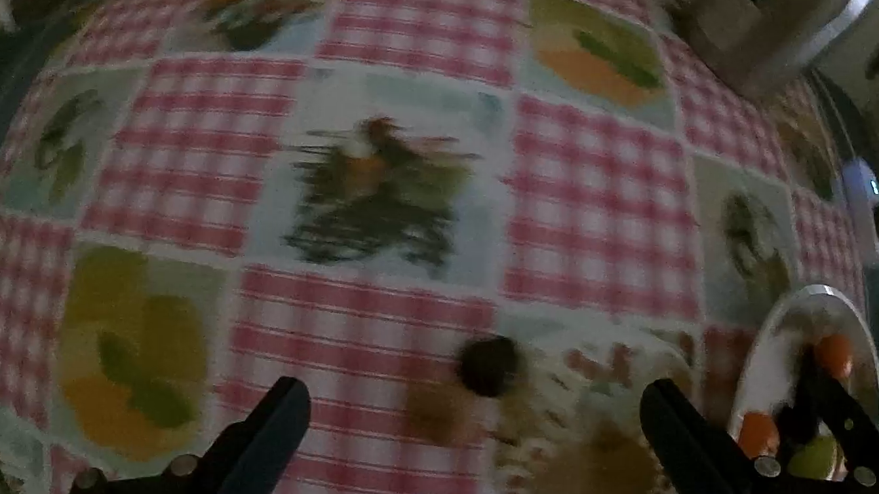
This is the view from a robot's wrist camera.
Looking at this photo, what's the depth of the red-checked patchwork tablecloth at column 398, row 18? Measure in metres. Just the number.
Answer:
0.227
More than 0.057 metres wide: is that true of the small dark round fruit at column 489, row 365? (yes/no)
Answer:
no
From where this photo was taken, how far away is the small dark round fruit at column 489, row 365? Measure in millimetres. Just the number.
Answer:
163
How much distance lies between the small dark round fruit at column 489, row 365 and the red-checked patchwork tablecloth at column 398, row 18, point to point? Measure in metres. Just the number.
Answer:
0.220
